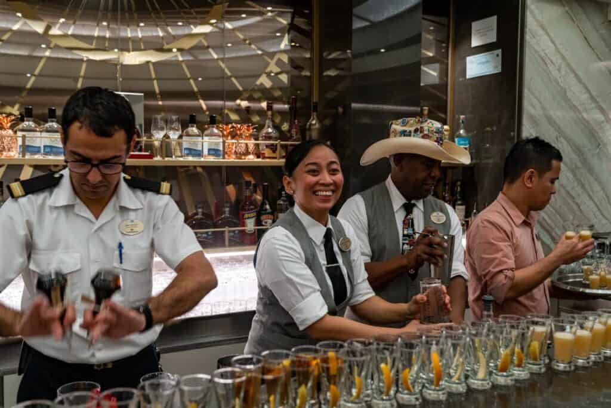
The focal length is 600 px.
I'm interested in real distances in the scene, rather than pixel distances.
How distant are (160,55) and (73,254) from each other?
2.17 metres

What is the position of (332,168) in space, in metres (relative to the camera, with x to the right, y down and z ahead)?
(0.10, -0.14, 2.35)

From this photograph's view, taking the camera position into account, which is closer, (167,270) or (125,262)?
(125,262)

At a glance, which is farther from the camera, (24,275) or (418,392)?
(24,275)

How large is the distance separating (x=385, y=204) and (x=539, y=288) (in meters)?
0.85

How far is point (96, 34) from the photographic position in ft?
12.1

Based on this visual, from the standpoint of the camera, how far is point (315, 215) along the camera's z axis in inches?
93.3

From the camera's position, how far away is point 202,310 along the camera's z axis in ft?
11.3

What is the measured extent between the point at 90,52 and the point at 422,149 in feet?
7.06

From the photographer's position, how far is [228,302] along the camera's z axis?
11.6 ft

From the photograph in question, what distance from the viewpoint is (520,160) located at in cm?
291

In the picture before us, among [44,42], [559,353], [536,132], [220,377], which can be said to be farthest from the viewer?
[536,132]

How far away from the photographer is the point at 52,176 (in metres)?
2.06

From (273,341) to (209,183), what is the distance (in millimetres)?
1936

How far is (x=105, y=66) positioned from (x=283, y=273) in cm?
224

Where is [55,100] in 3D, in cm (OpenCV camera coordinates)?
(-149, -61, 358)

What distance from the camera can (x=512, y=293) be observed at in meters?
2.71

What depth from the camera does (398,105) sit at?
407 cm

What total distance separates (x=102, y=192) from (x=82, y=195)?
134 millimetres

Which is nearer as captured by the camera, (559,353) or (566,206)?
(559,353)

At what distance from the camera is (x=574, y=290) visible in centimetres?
328

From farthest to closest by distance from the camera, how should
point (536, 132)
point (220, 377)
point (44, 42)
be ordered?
1. point (536, 132)
2. point (44, 42)
3. point (220, 377)

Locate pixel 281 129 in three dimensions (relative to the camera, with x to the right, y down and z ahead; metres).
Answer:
(-0.17, -0.52, 4.22)
